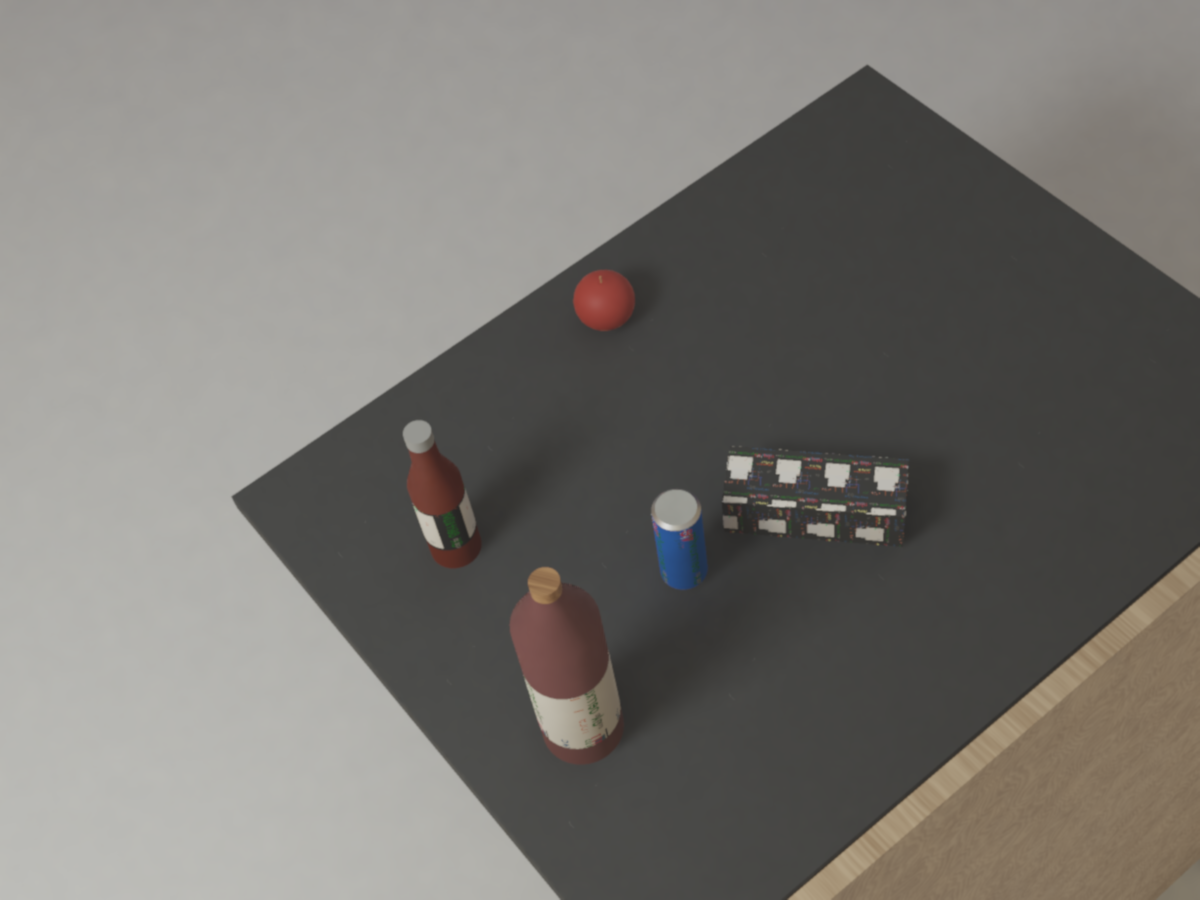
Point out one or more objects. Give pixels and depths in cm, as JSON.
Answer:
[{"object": "can", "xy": [680, 538], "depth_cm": 180.2}]

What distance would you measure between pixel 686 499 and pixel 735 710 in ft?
0.759

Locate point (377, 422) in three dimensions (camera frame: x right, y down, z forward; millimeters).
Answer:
(-273, -34, 2076)

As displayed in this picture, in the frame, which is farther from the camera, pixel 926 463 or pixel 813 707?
pixel 926 463

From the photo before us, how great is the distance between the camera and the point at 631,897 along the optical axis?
1.703 metres

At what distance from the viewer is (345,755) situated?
2558mm

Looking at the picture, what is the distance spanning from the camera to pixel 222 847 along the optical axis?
2495 mm

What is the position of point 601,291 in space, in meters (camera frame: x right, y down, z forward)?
(0.002, -0.193, 2.066)

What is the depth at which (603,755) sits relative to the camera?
1.787 metres

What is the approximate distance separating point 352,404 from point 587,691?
4.513 ft

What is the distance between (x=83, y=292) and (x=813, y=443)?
1705mm

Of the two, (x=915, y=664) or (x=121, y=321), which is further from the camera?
(x=121, y=321)

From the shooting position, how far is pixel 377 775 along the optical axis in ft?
8.311

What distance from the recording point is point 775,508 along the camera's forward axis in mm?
1874

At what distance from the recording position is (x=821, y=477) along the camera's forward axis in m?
1.884

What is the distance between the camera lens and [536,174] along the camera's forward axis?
319.9 cm

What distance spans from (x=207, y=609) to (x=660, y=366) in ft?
3.372

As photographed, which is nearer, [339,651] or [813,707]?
[813,707]
